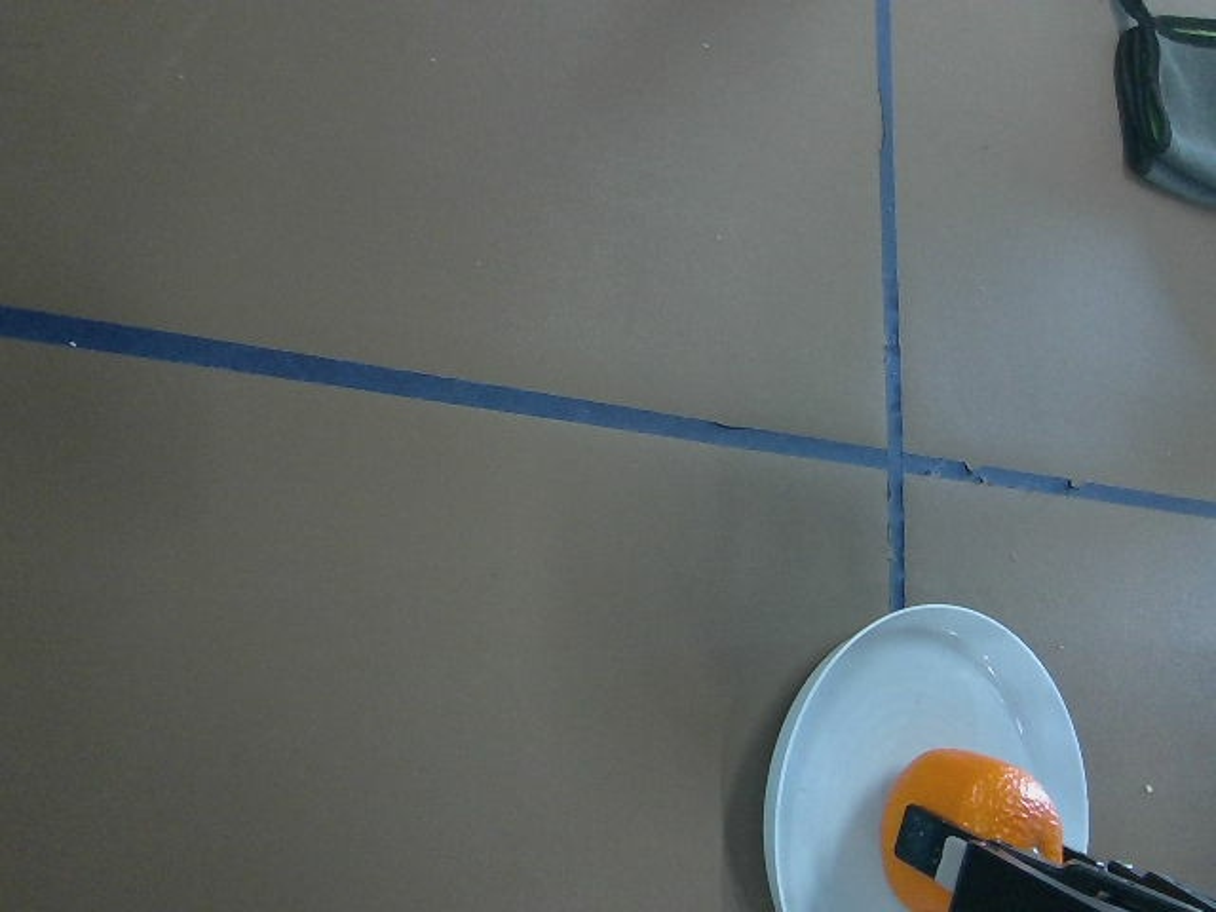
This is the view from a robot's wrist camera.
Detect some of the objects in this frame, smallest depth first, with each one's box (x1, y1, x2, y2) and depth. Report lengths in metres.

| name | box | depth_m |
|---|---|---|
| white plate | [764, 604, 1089, 912] | 0.416 |
| gray fabric pouch | [1115, 0, 1216, 205] | 0.579 |

